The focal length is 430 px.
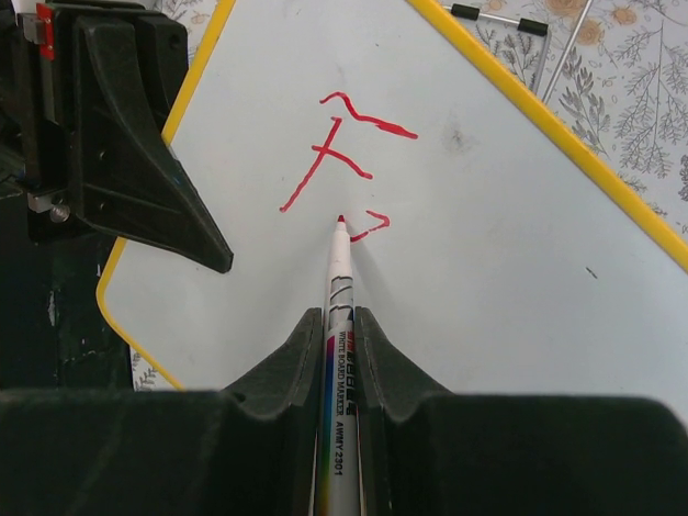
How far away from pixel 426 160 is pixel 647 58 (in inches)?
14.34

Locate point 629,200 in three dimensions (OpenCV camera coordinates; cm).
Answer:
(9.7, -2.0, 14.5)

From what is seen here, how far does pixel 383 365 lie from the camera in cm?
9.5

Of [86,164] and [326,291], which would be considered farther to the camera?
[86,164]

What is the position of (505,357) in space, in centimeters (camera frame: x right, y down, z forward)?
(7.0, 4.3, 18.5)

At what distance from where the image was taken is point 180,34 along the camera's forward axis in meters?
0.21

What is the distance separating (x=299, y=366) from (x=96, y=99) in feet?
0.54

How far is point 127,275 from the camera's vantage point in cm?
26.3

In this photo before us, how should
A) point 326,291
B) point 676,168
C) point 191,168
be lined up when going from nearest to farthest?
1. point 326,291
2. point 191,168
3. point 676,168

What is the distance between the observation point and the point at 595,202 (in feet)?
0.49

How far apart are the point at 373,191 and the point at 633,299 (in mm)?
105

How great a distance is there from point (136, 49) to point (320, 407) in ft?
0.56

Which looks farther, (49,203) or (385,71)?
(49,203)

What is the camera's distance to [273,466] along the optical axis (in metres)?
0.05

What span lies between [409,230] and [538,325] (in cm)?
6.5

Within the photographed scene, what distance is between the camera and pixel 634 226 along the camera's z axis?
14.7 centimetres

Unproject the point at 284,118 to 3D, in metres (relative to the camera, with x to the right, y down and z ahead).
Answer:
(-0.024, -0.058, 0.178)

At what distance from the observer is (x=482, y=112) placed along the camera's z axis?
15.1 cm

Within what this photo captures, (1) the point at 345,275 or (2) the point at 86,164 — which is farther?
(2) the point at 86,164

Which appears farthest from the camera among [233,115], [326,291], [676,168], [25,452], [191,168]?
[676,168]

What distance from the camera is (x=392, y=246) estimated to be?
0.605ft

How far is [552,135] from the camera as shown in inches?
5.75

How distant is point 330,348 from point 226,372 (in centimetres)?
16.1
